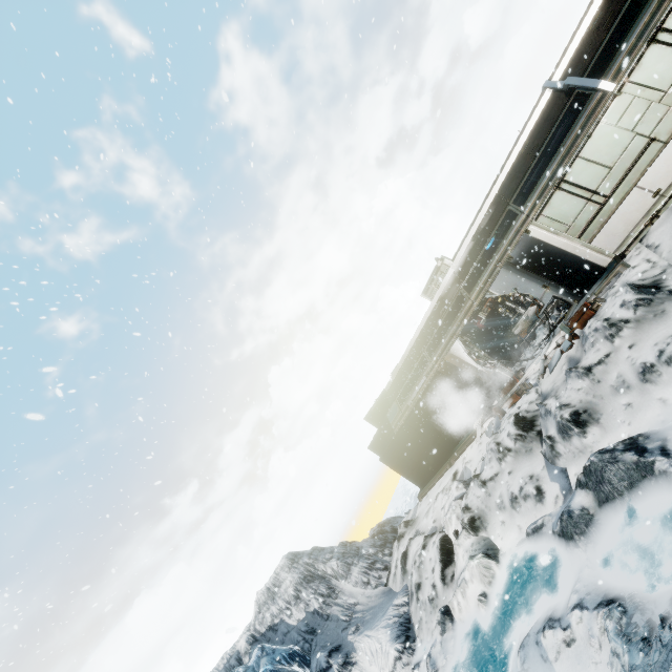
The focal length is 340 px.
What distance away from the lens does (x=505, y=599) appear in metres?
8.77

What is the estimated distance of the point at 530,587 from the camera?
8.14 metres

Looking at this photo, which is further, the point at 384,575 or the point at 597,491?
the point at 384,575

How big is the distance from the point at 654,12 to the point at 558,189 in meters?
4.27

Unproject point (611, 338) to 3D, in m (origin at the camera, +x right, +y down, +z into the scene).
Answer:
(6.91, 0.07, 8.43)

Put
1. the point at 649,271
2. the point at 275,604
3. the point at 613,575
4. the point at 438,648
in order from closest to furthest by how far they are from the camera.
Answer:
the point at 613,575
the point at 649,271
the point at 438,648
the point at 275,604

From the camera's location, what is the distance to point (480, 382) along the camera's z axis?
14.6 metres

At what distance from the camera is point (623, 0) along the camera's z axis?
9.72 meters

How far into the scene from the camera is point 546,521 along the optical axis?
838 centimetres

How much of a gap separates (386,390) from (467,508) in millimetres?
10175

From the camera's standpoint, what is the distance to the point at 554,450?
9.02 meters

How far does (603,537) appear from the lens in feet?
22.0

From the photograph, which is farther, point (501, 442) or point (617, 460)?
point (501, 442)

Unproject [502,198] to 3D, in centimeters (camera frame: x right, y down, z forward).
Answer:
(665, -548, 1343)

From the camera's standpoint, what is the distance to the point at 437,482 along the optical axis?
16906 mm

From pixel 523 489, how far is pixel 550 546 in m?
1.56

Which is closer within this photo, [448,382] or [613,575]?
[613,575]

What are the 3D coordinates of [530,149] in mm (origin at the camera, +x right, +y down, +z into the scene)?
(7137, -6830, 12312)

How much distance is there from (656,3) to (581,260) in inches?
254

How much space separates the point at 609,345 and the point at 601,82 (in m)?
7.34

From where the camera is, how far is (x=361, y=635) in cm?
1383

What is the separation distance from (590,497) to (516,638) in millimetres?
3560

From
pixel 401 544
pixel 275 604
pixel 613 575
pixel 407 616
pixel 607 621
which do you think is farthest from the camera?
pixel 275 604
